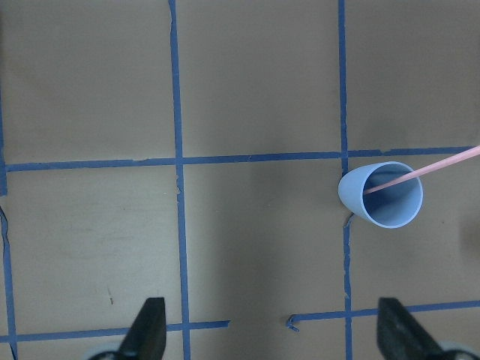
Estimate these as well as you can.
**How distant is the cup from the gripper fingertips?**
approx. 14.8 in

